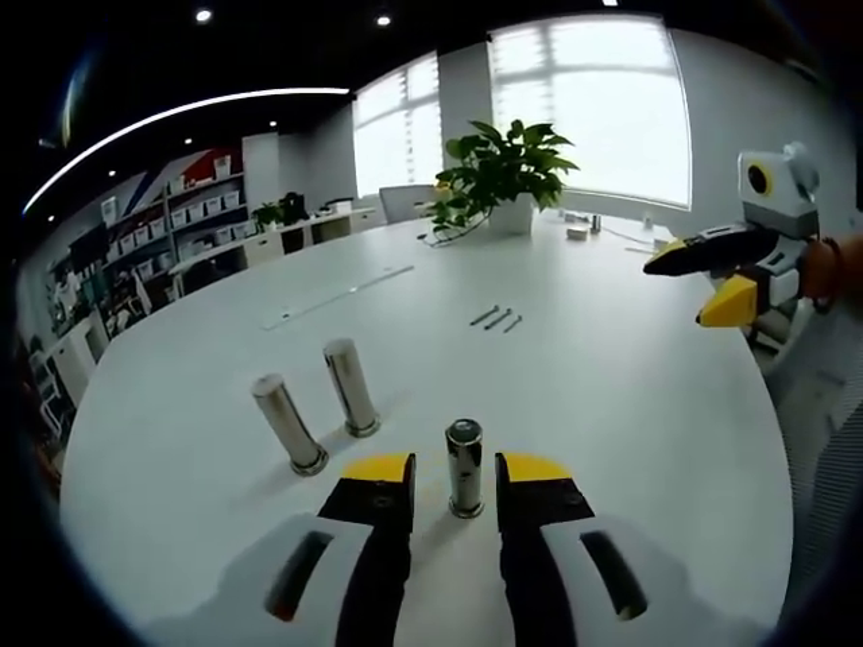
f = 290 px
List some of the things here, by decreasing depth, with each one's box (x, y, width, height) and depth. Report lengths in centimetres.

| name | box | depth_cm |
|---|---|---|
| white storage bin | [214, 226, 18, 19] | 347.5 |
| white storage bin | [224, 191, 16, 18] | 345.7 |
| white window blind | [353, 54, 89, 143] | 308.1 |
| green potted plant | [252, 202, 33, 30] | 261.8 |
| gray office chair | [379, 185, 57, 39] | 161.1 |
| green potted plant | [432, 120, 146, 115] | 69.6 |
| silver metal cylinder | [324, 338, 56, 100] | 15.3 |
| silver metal cylinder | [251, 373, 77, 103] | 12.4 |
| silver metal cylinder | [445, 419, 39, 99] | 9.9 |

